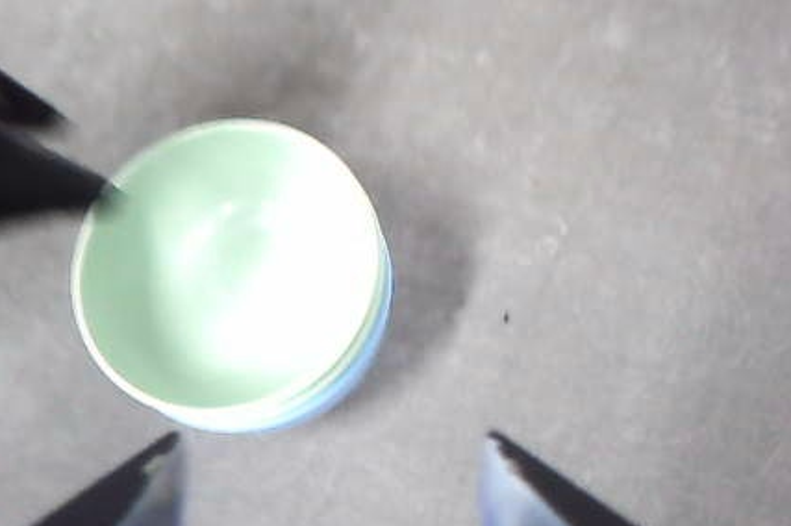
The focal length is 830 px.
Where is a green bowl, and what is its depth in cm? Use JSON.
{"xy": [228, 276], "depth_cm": 42.7}
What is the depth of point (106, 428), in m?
0.432
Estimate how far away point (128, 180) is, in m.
0.384
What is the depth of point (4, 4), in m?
0.592
